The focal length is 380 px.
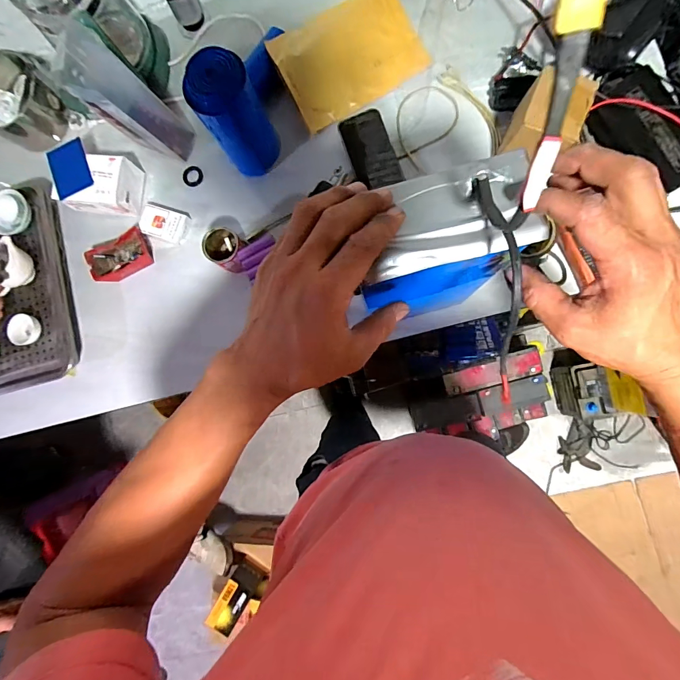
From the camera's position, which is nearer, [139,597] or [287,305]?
[287,305]

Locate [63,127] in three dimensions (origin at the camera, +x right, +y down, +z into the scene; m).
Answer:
(-0.571, -0.439, 0.781)

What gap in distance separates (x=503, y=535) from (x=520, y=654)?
0.270ft

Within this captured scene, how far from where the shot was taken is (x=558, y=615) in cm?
20.7

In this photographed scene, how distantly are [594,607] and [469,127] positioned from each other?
69.7cm

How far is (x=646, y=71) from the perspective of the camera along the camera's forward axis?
583 millimetres

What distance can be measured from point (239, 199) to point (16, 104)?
0.437 meters

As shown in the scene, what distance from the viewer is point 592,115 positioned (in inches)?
23.59

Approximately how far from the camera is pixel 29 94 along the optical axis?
70.1 cm

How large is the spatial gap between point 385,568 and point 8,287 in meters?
0.794

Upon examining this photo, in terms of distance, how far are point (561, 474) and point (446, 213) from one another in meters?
1.314

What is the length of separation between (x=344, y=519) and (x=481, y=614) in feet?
0.408

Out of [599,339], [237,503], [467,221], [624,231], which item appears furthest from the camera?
[237,503]

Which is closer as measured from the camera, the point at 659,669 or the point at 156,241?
the point at 659,669

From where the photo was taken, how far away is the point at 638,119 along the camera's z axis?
1.855 ft

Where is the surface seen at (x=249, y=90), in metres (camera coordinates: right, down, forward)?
(-0.137, -0.380, 0.575)

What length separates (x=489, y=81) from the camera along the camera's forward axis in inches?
26.05

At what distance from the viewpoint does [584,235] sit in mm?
245

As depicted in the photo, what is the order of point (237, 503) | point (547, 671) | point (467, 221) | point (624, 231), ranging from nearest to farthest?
point (547, 671)
point (624, 231)
point (467, 221)
point (237, 503)

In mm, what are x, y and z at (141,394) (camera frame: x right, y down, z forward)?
(-402, 111, 764)

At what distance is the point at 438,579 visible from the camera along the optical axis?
230mm

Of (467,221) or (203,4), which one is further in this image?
(203,4)

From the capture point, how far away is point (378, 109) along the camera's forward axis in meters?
0.685
